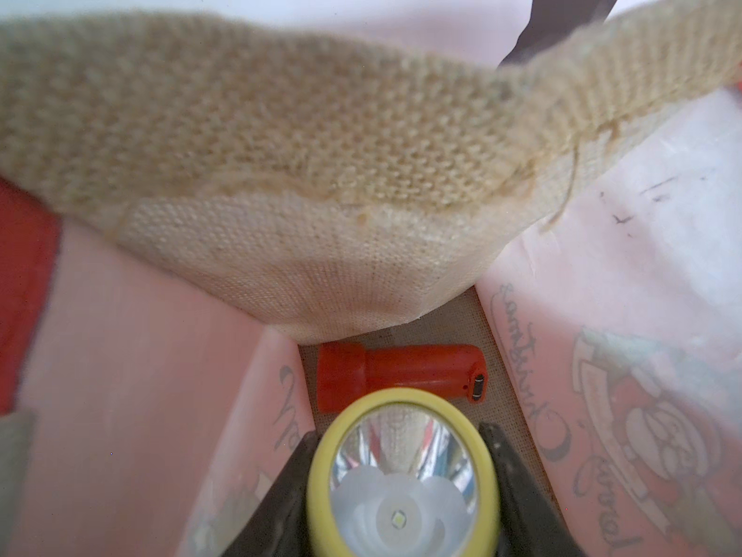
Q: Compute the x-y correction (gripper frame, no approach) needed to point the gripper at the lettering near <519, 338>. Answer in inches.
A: It's 3.6 inches to the right and 2.3 inches down in the gripper's frame.
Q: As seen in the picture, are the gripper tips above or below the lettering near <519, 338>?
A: In the picture, the gripper tips are below the lettering near <519, 338>.
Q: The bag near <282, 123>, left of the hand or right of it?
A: Left!
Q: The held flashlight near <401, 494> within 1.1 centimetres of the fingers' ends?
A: Nope
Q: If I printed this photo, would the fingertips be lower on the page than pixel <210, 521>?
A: Nope.
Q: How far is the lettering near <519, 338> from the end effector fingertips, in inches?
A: About 6.5 inches from the lettering near <519, 338>.
